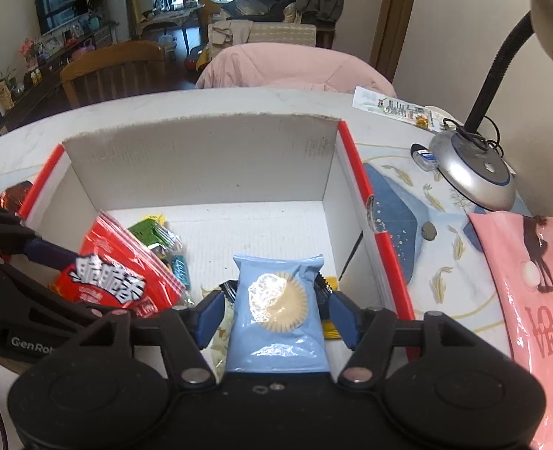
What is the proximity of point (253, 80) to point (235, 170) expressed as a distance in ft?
1.458

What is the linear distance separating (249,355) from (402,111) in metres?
0.491

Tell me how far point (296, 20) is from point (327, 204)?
1.811m

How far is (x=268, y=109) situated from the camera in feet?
1.416

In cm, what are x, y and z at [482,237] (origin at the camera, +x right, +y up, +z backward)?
(26.5, -1.4, -28.1)

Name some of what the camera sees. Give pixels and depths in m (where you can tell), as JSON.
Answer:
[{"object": "pink LOVE bag", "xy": [534, 313]}, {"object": "white packet", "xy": [394, 107], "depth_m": 0.456}, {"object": "light blue cake packet", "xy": [279, 313], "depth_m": 0.137}]

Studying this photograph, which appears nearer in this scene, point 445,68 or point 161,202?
point 161,202

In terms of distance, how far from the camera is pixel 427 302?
23.9 centimetres

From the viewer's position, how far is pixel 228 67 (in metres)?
0.607

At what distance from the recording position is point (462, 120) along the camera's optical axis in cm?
56.0

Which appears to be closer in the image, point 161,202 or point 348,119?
point 161,202

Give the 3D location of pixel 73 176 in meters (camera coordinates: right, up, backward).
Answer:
(-0.214, 0.053, -0.229)

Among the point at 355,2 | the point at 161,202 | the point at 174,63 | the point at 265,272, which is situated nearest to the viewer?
the point at 265,272

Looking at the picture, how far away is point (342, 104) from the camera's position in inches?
18.11

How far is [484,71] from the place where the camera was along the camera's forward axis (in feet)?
1.433

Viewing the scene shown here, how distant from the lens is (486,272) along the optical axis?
0.852 feet

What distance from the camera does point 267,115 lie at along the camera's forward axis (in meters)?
0.224

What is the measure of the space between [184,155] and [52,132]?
43.3cm
